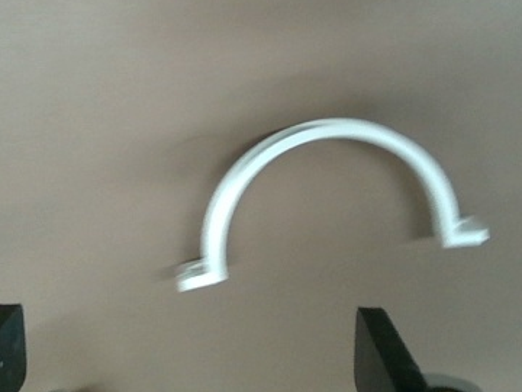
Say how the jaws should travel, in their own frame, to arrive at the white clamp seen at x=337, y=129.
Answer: Move 0.08m right, 0.04m up and 0.18m forward.
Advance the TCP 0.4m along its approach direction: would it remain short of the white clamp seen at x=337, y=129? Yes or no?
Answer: No
